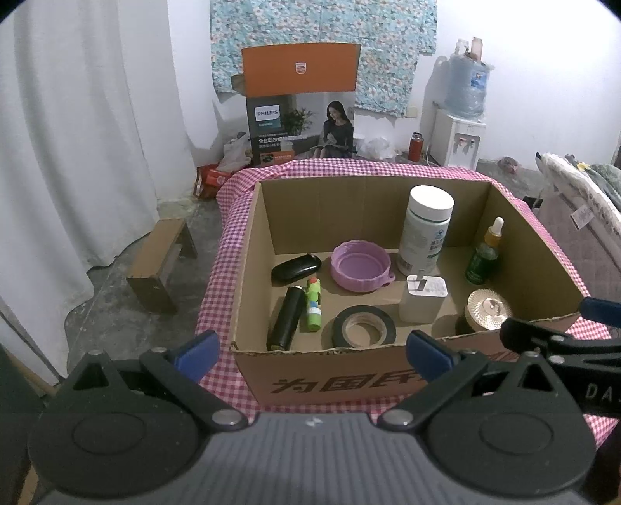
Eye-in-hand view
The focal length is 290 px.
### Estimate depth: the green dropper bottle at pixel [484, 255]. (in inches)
Looks like 12.0 inches.

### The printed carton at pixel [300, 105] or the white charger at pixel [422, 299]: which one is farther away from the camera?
It would be the printed carton.

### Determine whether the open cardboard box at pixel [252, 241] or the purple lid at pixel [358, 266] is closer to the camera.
the open cardboard box

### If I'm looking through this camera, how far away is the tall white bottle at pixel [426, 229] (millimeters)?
I'd say 294 millimeters.

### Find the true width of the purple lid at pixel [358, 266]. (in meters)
0.075 meters or so.

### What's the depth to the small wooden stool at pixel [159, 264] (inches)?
Depth: 31.6 inches.

